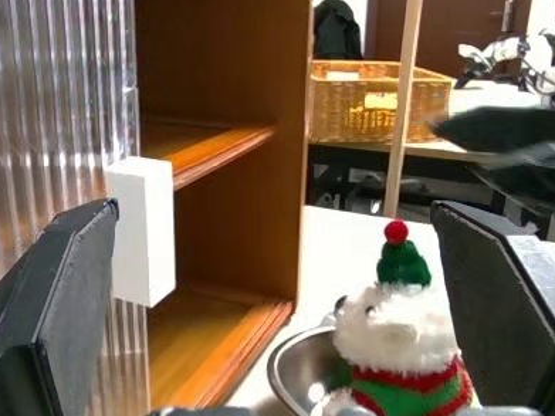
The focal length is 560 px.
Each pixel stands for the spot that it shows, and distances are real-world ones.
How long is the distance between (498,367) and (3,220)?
16.7cm

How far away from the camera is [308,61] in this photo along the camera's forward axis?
440 millimetres

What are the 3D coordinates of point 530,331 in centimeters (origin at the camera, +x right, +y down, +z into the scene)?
(3.4, 1.7, 7.9)

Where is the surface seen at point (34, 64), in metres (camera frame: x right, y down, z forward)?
(-0.087, -0.052, 0.195)

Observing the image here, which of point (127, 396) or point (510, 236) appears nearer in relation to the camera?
point (510, 236)

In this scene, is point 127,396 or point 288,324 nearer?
point 127,396

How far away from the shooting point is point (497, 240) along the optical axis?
91 mm

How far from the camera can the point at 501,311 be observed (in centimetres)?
8.7

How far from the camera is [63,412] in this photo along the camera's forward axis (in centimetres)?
7.4

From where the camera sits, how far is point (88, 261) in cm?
9.0

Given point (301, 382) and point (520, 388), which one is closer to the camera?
point (520, 388)

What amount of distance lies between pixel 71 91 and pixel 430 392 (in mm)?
250

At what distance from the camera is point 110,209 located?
10.8cm

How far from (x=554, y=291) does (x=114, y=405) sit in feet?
0.774

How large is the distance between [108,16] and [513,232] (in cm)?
18.8

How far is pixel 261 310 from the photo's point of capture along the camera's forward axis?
19.34 inches

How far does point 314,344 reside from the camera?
0.412 m

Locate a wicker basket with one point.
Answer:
[375,98]
